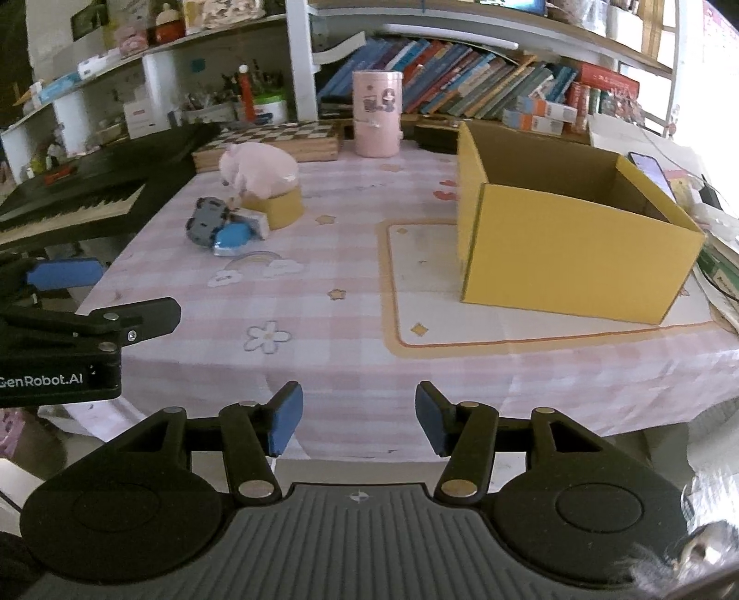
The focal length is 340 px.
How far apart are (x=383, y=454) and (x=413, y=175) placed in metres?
0.414

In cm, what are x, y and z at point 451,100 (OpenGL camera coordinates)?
(22.0, 48.5, -68.5)

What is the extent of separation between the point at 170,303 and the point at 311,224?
0.281 meters

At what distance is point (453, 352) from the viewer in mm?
266

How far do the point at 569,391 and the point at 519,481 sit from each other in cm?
26.7

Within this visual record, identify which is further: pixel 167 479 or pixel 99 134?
pixel 99 134

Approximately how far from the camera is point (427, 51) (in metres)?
0.605

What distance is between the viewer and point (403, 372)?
0.258 meters

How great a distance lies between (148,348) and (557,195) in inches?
14.41

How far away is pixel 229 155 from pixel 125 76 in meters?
0.934

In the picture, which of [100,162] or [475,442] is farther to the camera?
[100,162]

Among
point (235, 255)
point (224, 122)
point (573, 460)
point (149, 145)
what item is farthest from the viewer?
point (224, 122)

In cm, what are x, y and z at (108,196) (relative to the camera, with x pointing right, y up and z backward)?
(-50.9, 22.6, -54.5)

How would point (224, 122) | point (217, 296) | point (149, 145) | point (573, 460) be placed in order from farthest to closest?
point (224, 122) → point (149, 145) → point (217, 296) → point (573, 460)

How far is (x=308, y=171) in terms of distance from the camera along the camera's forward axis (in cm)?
55.0

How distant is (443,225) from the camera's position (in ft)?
1.323

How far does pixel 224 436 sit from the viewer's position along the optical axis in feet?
0.244

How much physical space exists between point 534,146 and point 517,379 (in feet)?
0.992

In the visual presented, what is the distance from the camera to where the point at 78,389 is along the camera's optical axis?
83 mm

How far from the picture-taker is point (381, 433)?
32.3cm

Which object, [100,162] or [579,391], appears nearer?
[579,391]

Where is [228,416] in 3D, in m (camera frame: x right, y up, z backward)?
(-0.035, -0.029, -0.086)

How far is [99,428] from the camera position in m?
0.361
